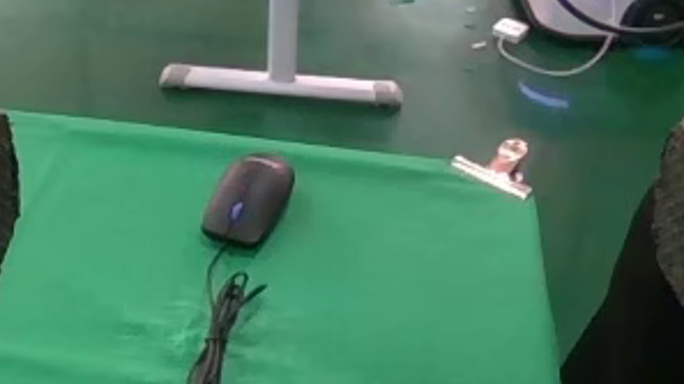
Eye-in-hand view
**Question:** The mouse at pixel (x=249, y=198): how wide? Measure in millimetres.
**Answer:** 63 mm or so.

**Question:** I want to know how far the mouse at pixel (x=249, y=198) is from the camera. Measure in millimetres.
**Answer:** Its depth is about 835 mm.

